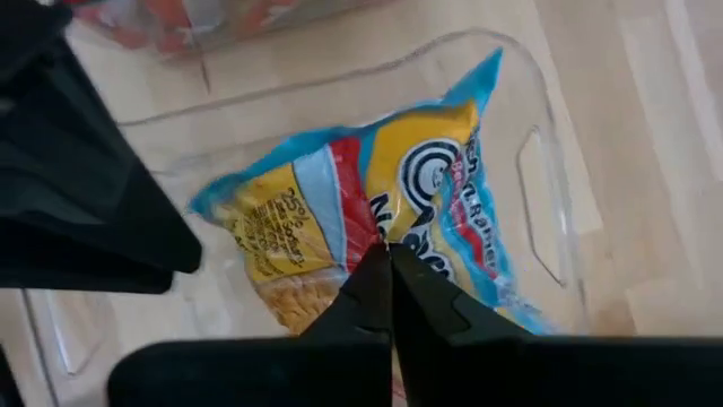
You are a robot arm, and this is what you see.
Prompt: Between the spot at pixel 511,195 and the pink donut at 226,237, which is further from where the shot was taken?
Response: not found

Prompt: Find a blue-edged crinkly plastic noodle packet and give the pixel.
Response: 373,215

